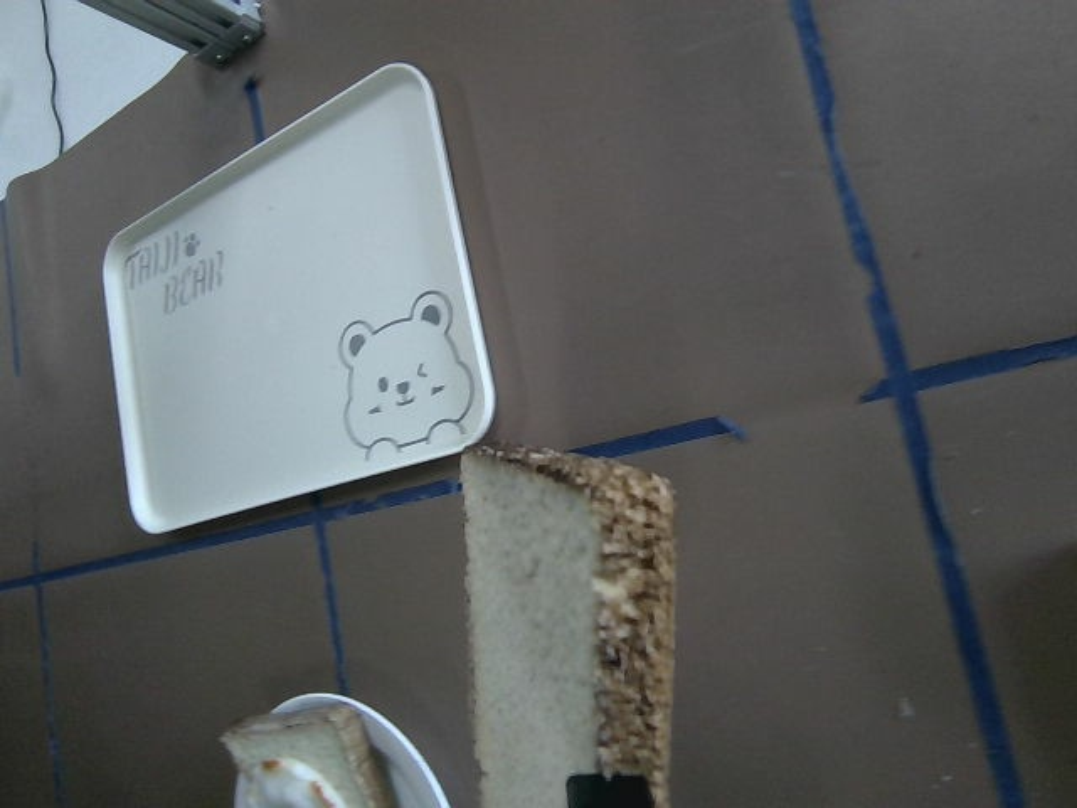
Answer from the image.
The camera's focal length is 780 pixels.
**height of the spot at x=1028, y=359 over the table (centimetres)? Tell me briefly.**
Its height is 0.0 centimeters.

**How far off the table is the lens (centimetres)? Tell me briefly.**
The camera is at 40.1 centimeters.

